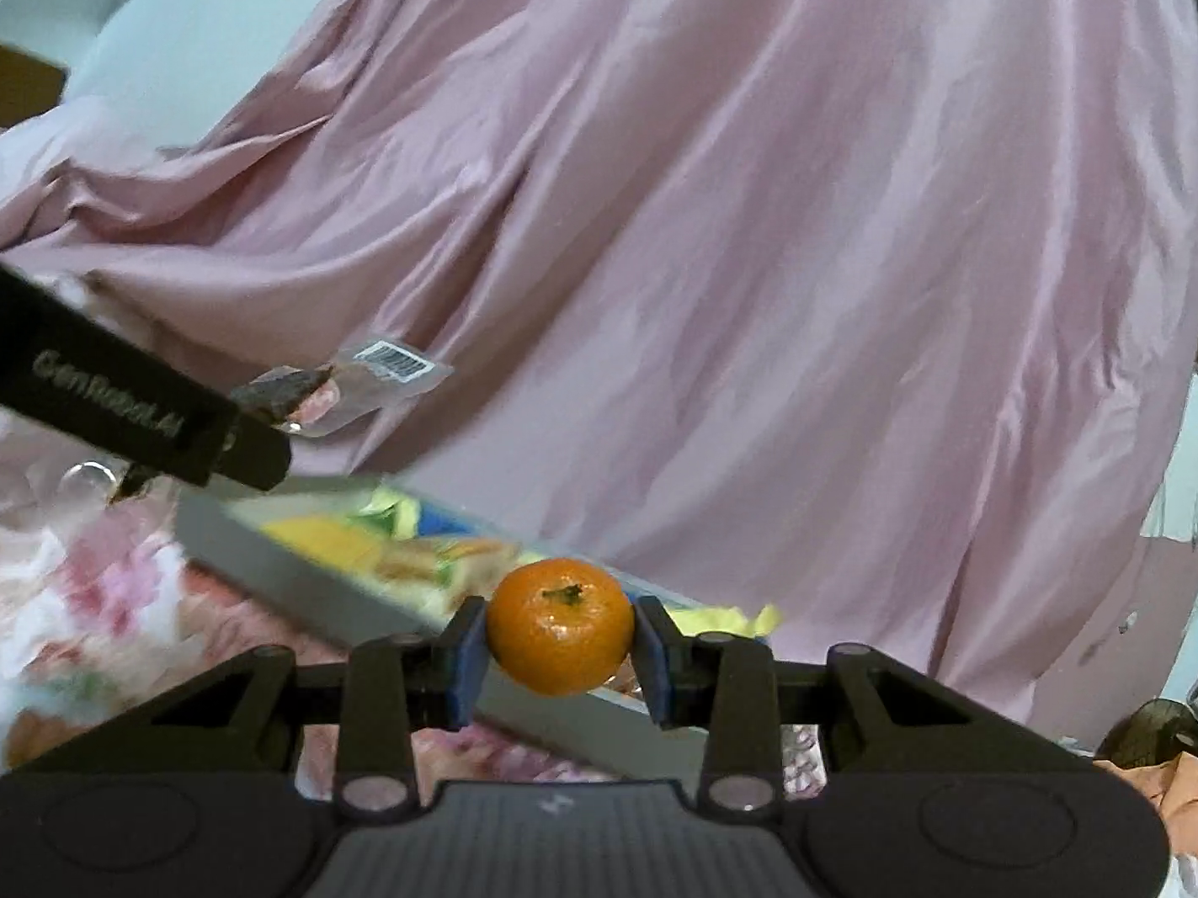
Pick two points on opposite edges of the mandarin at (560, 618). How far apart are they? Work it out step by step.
Physical size ≈ 3.1 cm
Opposite edges: (560, 558), (560, 696)
Size in pixels = 696 - 558 = 138 px
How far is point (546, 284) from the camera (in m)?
0.58
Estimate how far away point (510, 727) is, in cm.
27.6
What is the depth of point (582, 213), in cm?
52.1
